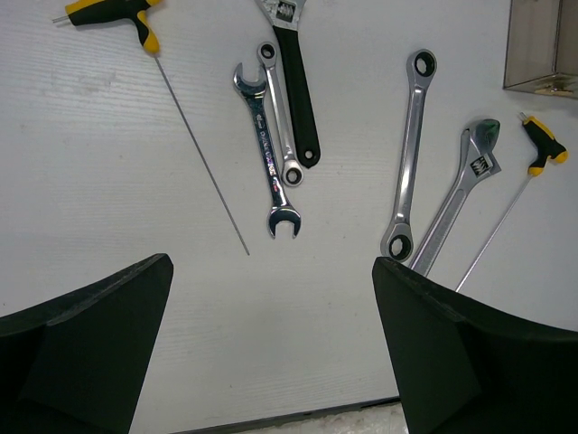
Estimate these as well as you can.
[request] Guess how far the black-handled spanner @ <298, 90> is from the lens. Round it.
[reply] Looks like 34 cm.
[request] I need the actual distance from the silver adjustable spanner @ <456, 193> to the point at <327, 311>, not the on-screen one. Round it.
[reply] Best guess: 20 cm.
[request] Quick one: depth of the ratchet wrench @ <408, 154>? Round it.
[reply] Depth: 38 cm.
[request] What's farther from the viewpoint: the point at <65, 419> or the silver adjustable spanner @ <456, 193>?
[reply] The more distant is the silver adjustable spanner @ <456, 193>.
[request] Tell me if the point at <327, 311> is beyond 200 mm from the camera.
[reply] Yes.
